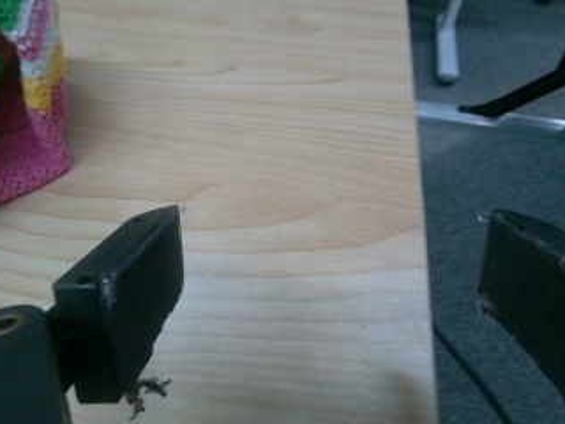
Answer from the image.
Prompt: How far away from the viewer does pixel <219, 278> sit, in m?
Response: Approximately 0.136 m.

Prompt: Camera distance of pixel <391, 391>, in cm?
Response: Approximately 11.1 cm.

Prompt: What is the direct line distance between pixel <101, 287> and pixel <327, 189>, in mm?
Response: Approximately 113 mm.

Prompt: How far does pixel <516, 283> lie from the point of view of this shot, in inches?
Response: Approximately 3.1 in.

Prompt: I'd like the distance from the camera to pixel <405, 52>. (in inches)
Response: Approximately 9.5 in.

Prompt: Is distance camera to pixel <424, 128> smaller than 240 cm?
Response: Yes.

